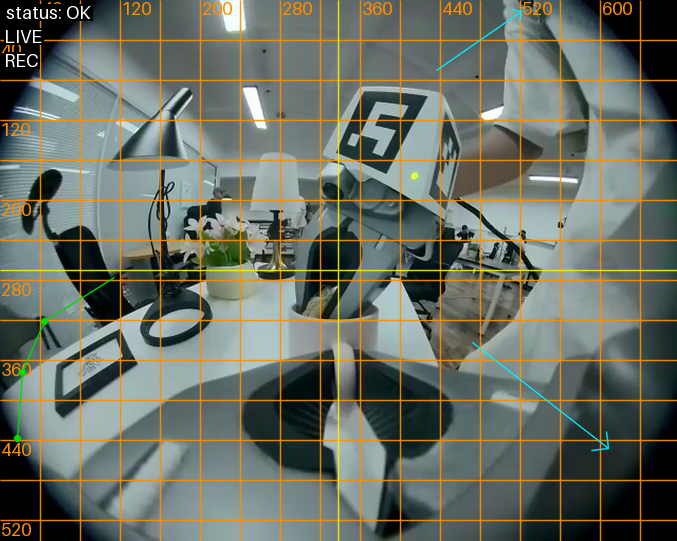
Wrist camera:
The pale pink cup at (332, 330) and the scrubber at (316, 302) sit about 1.1 in from each other.
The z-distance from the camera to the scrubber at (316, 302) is 5.3 in.
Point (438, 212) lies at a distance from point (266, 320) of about 11.5 in.
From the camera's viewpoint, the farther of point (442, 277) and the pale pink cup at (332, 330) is point (442, 277).
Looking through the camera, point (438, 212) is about 3.6 in away.
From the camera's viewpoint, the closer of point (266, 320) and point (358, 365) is point (358, 365).
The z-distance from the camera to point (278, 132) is 107.3 in.
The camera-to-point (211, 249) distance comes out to 11.1 in.
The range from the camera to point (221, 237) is 12.4 in.
